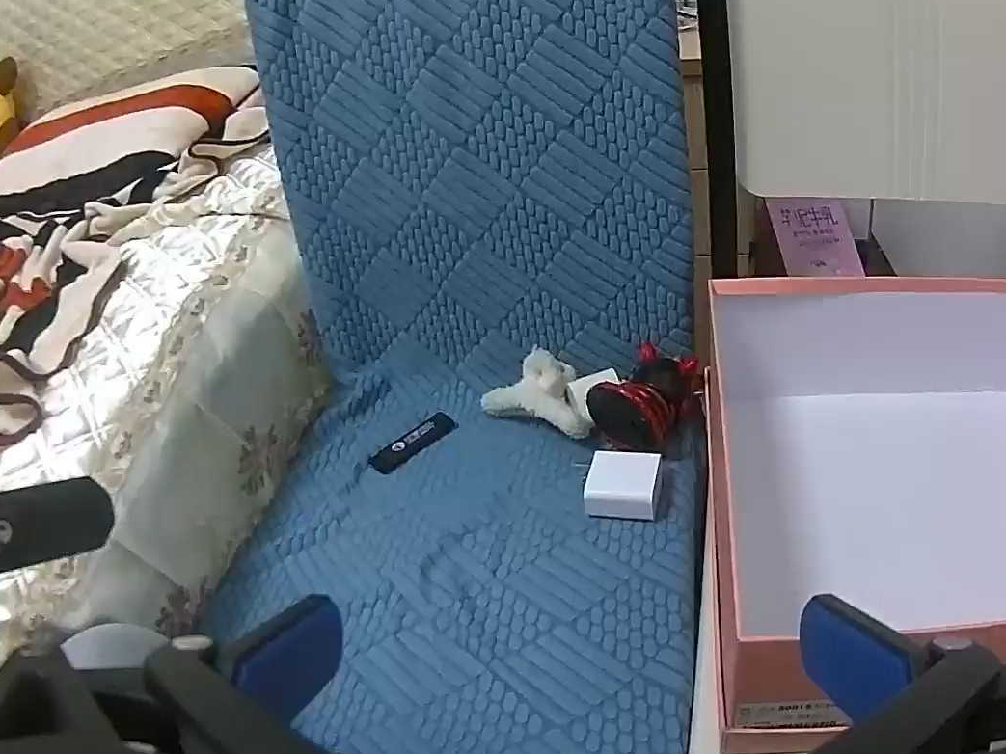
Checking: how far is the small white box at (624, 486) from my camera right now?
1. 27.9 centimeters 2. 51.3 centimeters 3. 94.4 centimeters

2

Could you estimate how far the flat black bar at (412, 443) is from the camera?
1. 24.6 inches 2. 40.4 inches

1

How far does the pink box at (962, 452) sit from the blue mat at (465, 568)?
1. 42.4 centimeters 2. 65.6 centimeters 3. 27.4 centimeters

1

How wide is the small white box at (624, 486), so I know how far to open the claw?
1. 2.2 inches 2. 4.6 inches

1

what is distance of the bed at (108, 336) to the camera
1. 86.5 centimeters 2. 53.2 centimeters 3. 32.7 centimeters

2

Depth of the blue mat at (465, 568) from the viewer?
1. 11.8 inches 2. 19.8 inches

2

